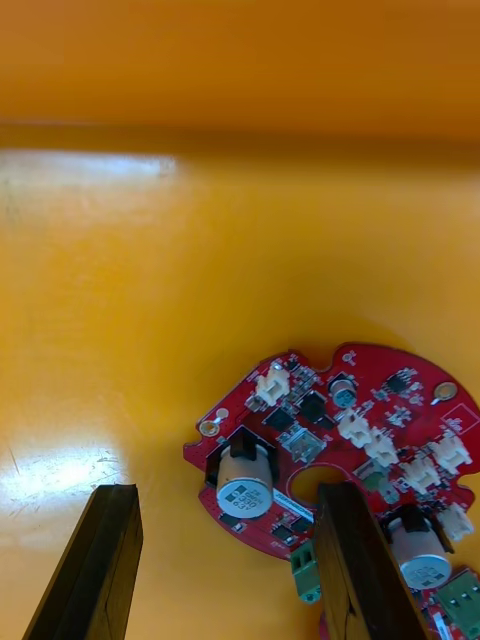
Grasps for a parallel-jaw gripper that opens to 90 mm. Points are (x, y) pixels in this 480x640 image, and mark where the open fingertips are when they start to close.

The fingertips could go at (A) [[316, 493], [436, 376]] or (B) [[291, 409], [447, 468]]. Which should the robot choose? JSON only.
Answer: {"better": "A", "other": "slips"}

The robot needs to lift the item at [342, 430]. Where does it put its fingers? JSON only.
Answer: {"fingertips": [[327, 479], [420, 394]]}

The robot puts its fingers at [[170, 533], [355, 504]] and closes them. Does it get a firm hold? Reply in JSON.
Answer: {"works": false, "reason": "misses"}

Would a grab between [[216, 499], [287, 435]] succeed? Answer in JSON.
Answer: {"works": true}

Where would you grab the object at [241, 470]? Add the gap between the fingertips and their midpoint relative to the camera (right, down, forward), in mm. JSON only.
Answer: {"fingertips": [[182, 466], [315, 468]], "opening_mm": 40, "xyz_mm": [6, 48, 120]}

